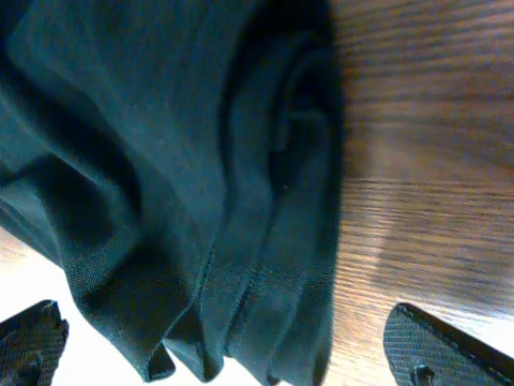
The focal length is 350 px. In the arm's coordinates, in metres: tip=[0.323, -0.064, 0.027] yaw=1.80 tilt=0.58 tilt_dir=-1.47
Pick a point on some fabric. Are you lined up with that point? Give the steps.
Fabric: at (132, 139)
Where the gripper would land: (268, 274)
Gap right in the picture ≈ -0.053 m
Gap up in the picture ≈ 0.040 m
Picture right, in the arm's axes = (cos(yaw), sin(yaw)) = (cos(1.80), sin(1.80)) = (-0.227, 0.974)
Picture up, in the arm's axes = (-sin(yaw), cos(yaw)) = (-0.974, -0.227)
Move = gap right × picture right + gap up × picture up = -0.053 × (-0.227, 0.974) + 0.040 × (-0.974, -0.227) = (-0.027, -0.061) m
Target = tip + move = (0.323, -0.064) + (-0.027, -0.061) = (0.296, -0.125) m
Distance to move = √((-0.027)² + (-0.061)²) = 0.067 m
Lined up (within 0.02 m)? 0.067 ≥ 0.02, so no
